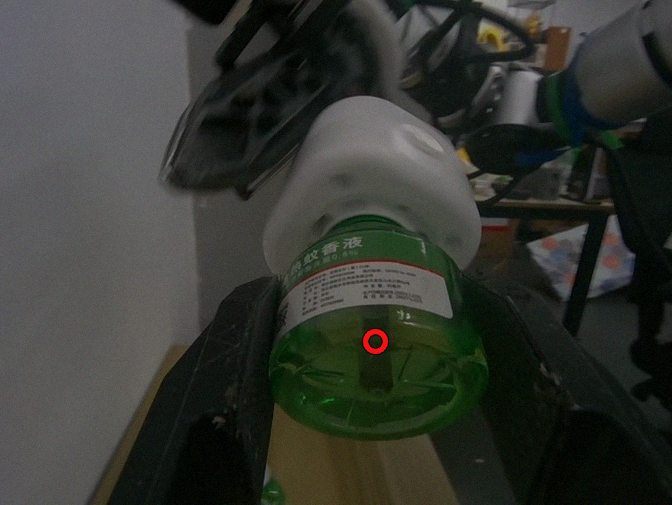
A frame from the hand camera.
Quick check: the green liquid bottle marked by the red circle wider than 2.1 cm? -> yes
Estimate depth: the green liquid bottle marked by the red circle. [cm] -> around 6.7 cm
